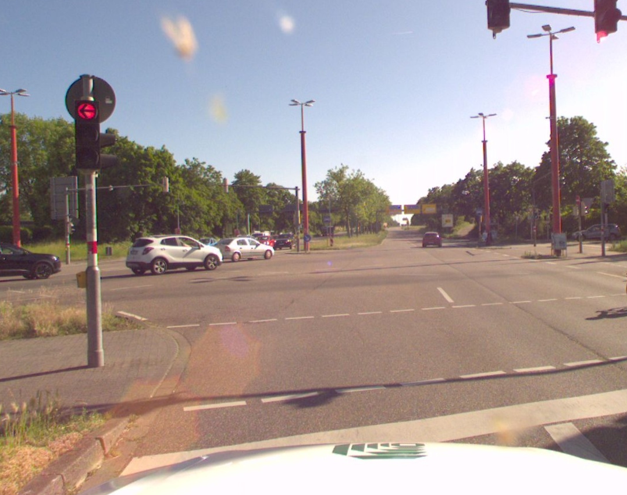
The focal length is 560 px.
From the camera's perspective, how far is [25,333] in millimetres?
10032

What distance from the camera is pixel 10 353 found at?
27.3 ft

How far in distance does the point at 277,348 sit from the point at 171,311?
16.0 ft

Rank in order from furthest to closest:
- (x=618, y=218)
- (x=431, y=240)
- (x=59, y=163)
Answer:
(x=59, y=163), (x=618, y=218), (x=431, y=240)

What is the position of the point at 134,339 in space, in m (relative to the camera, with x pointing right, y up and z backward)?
(-2.67, -1.39, -9.03)

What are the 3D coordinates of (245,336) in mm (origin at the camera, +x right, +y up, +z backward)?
(-984, -1349, -8923)

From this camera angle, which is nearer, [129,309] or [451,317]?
[451,317]

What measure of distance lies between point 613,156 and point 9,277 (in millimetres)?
61214

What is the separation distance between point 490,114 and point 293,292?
43.9 metres

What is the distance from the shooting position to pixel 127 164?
67095 millimetres

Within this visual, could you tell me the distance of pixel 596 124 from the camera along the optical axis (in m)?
61.2

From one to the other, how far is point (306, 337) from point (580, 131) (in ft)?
208

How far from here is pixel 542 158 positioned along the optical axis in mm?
64806

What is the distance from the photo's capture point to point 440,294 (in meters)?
13.5

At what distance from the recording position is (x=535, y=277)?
684 inches

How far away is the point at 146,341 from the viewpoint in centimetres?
891

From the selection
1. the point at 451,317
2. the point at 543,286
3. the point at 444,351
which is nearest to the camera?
the point at 444,351

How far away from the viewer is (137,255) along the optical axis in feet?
77.3

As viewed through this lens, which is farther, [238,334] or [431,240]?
[431,240]

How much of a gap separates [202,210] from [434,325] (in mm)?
72128

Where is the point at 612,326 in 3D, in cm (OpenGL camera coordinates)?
(477, -123, -853)

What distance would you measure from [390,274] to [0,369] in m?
14.1

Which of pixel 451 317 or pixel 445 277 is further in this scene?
pixel 445 277
